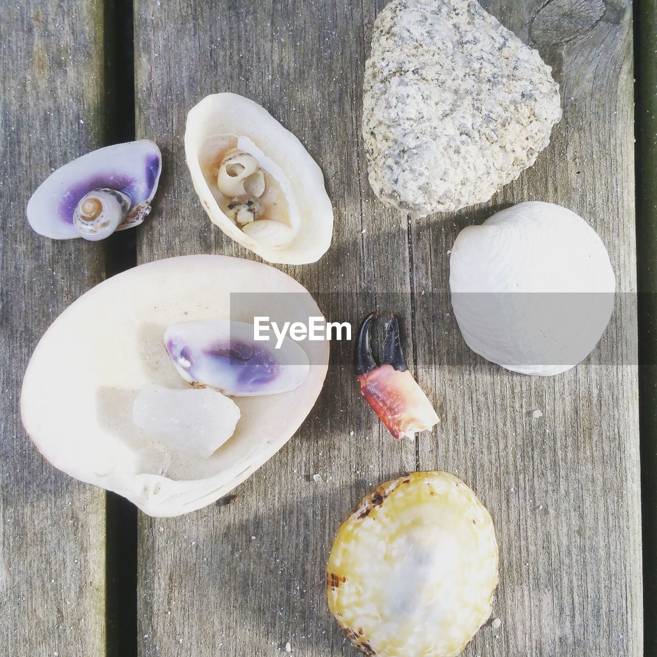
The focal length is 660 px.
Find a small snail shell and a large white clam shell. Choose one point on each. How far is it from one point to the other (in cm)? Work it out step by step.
Small snail shell: pixel (100, 213), depth ≈ 18.0 cm
Large white clam shell: pixel (136, 361), depth ≈ 18.4 cm
Offset across the image ≈ 4.1 cm
Depth offset = 18.4 − 18.0 = 0.4 cm
Straight-line distance = √(offset across the image² + depth offset²) = √(4.1² + 0.4²) = 4.1 cm
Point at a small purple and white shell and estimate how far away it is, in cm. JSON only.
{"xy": [235, 359], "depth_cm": 18.0}
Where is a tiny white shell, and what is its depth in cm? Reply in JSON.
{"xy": [532, 288], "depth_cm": 17.7}
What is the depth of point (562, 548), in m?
0.190
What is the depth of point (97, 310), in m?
0.179
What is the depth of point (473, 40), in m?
0.175
